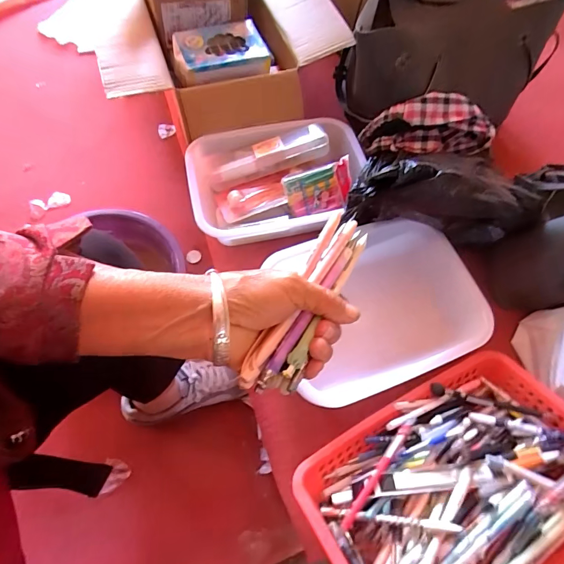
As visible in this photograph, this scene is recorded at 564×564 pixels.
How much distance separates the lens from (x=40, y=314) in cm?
24.8

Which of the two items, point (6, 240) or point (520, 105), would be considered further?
point (520, 105)

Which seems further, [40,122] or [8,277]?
[40,122]

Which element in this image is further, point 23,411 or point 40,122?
point 40,122

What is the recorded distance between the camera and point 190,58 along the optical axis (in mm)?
679

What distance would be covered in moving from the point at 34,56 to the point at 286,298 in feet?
4.290

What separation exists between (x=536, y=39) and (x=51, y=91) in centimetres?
116.5

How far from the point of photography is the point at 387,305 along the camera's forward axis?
2.014 feet

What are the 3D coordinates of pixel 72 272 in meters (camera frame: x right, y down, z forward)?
(-0.135, -0.006, 0.254)

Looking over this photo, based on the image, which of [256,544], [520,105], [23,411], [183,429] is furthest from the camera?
[520,105]

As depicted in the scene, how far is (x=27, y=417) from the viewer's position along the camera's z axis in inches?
12.12

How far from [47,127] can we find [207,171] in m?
0.726

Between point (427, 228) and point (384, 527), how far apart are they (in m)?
0.401

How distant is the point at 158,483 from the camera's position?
2.141 feet

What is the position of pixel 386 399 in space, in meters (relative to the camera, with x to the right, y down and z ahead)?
(0.133, 0.150, 0.503)

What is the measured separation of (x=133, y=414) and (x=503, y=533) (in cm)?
51.0

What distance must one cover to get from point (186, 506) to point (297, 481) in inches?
11.54

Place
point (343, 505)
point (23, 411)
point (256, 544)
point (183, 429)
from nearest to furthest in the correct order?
1. point (23, 411)
2. point (343, 505)
3. point (256, 544)
4. point (183, 429)

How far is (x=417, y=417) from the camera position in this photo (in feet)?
1.604

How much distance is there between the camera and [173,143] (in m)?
1.017

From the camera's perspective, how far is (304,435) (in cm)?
52.6

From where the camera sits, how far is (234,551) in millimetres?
606

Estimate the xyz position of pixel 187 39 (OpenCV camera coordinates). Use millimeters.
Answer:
(-169, -433, 703)
